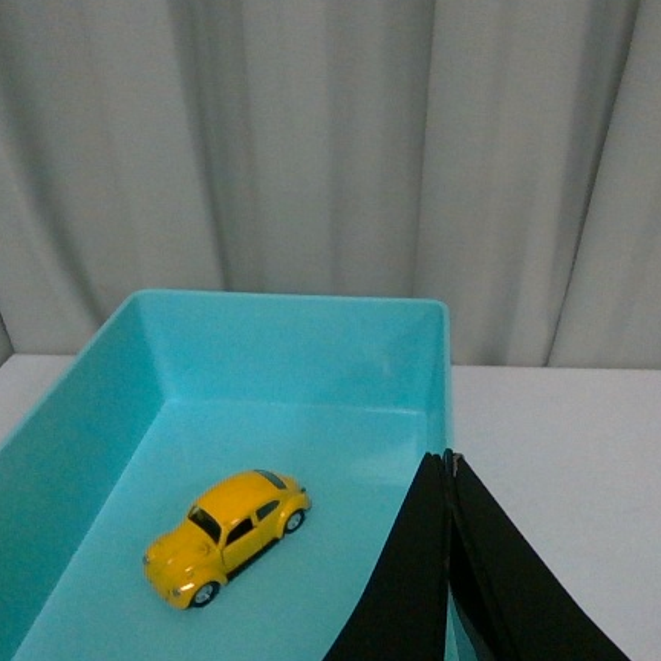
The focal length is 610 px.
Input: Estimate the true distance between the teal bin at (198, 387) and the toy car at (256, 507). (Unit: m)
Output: 0.171 meters
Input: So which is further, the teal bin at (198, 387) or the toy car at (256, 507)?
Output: the teal bin
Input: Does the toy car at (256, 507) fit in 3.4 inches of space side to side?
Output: yes
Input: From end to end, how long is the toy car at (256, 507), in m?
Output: 0.100 meters
